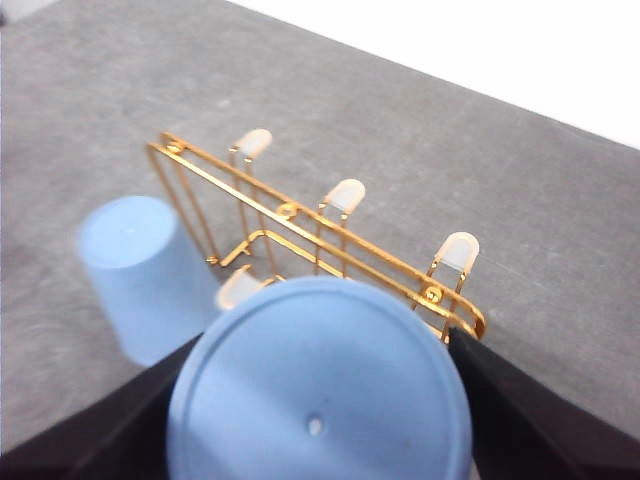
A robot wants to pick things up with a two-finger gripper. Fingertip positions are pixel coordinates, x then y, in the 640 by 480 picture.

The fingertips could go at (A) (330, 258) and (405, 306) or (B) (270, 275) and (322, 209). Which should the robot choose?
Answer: B

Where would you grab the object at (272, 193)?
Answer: [[292, 283], [346, 223]]

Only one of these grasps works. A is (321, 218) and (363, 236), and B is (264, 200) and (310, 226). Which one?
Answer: A

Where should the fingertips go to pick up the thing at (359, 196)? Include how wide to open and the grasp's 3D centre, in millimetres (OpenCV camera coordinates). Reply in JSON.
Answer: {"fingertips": [[320, 211], [370, 237]], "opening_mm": 41, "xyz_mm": [11, -10, 311]}

